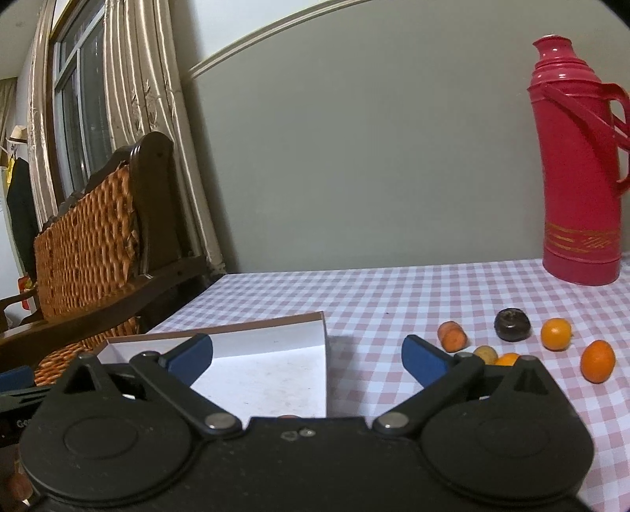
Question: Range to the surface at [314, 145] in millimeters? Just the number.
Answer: 551

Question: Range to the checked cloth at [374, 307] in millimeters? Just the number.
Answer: 400

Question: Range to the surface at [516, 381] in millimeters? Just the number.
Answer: 64

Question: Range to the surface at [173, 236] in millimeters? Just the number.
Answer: 665

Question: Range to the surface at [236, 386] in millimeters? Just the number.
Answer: 291

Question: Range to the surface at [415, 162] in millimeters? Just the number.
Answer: 476

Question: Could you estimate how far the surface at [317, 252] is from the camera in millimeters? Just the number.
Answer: 634

